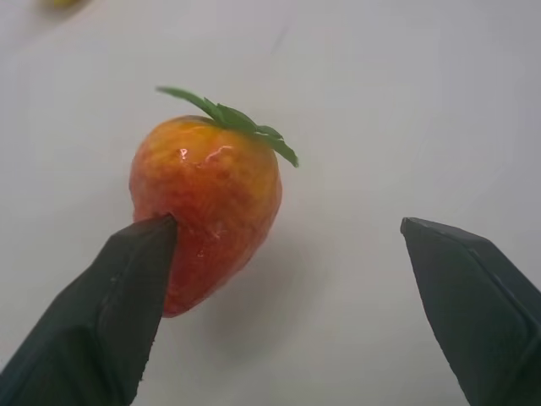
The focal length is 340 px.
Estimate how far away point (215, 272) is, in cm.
11.1
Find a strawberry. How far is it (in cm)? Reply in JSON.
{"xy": [205, 171], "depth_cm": 10.2}
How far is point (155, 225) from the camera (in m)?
0.088
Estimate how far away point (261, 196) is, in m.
0.114
